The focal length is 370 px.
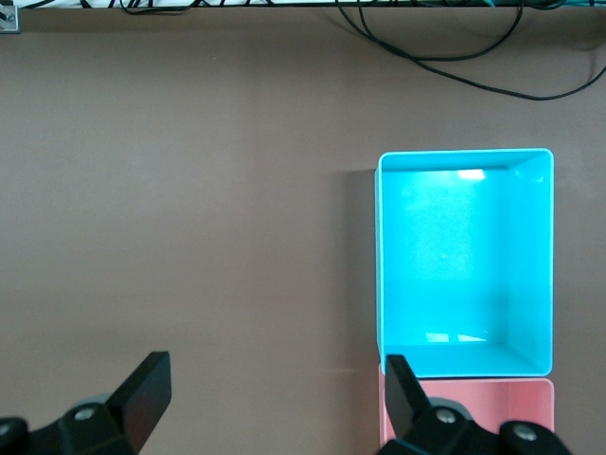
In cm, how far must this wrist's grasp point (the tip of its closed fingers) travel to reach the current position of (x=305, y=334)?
47.8

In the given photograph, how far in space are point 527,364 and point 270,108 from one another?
1.855 feet

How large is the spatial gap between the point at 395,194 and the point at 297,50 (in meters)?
0.290

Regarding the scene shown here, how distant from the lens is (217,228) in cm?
62.4

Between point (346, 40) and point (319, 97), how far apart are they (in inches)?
4.07

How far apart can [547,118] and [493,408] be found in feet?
1.610

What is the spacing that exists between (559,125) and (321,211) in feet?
1.369

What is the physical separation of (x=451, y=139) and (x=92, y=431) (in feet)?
2.044

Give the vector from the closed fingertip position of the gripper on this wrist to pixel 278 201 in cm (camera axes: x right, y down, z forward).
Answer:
(-3.4, -10.6, 45.5)

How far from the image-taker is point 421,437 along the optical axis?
9.5cm

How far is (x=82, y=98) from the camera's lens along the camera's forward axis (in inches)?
24.53

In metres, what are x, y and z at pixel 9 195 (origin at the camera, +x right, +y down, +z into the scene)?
(-0.516, -0.058, 0.634)

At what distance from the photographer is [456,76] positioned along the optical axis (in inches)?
23.67

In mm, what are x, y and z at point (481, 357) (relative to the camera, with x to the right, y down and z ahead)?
(274, 200, 565)

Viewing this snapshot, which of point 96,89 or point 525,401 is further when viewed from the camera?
point 96,89

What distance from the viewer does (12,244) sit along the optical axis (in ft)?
2.089

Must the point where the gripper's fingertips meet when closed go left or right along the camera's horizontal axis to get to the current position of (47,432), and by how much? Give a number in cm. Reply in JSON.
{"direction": "left", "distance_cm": 6.4}

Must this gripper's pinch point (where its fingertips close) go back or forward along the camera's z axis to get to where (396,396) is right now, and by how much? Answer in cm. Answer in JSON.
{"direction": "back", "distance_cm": 3.5}

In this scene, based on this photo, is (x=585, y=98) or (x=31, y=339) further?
(x=31, y=339)

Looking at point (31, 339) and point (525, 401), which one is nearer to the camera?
point (525, 401)

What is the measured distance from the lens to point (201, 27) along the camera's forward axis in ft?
2.006

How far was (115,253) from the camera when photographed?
632 millimetres

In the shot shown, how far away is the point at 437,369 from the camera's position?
0.536 meters

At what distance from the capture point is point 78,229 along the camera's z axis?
632mm

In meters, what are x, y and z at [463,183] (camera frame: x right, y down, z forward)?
(0.263, -0.076, 0.607)
